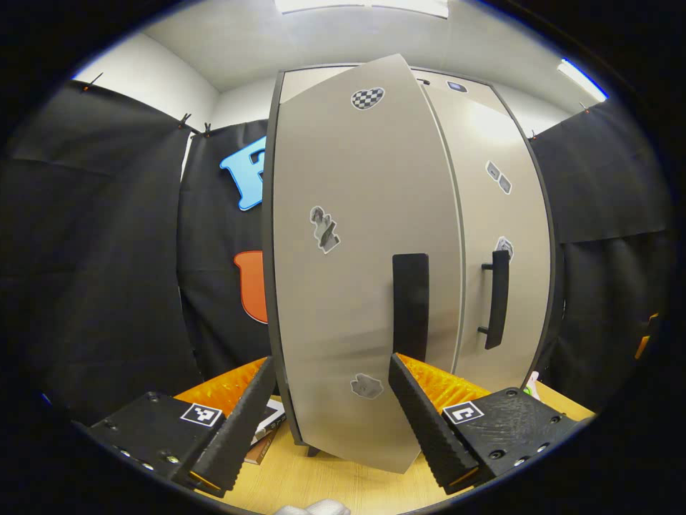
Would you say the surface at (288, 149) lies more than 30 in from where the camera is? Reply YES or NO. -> NO.
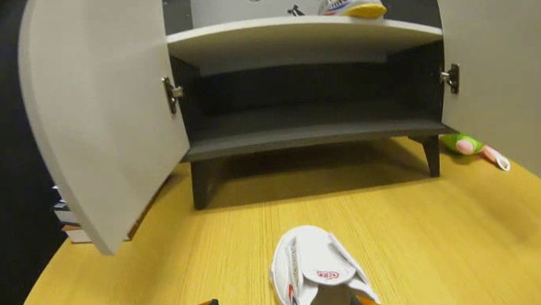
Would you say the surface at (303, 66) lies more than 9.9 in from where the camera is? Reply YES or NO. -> YES.
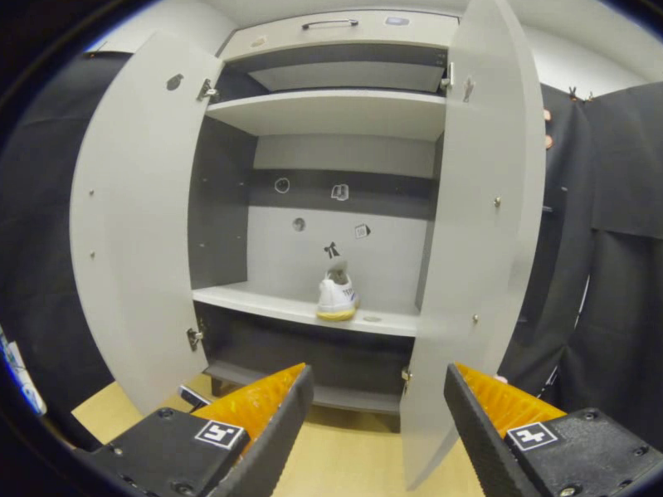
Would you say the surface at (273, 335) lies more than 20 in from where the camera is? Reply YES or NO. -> YES.
